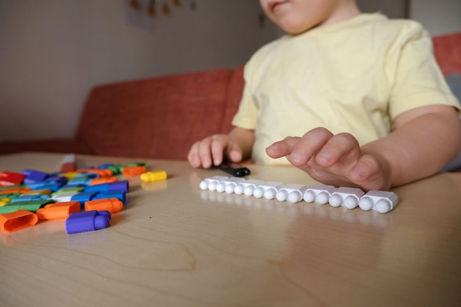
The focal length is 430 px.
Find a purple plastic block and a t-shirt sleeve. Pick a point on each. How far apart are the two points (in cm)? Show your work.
Purple plastic block: pixel (87, 221), depth ≈ 31.5 cm
T-shirt sleeve: pixel (246, 106), depth ≈ 75.4 cm
Difference across the image ≈ 18.8 cm
Depth difference = 75.4 − 31.5 = 43.9 cm
Total distance = √(difference across the image² + depth difference²) = √(18.8² + 43.9²) = 47.8 cm
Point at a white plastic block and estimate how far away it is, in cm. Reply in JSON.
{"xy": [378, 201], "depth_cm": 31.5}
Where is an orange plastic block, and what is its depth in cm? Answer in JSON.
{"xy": [58, 210], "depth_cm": 35.0}
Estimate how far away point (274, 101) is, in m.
0.647
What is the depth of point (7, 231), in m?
0.332
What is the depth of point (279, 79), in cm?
65.5
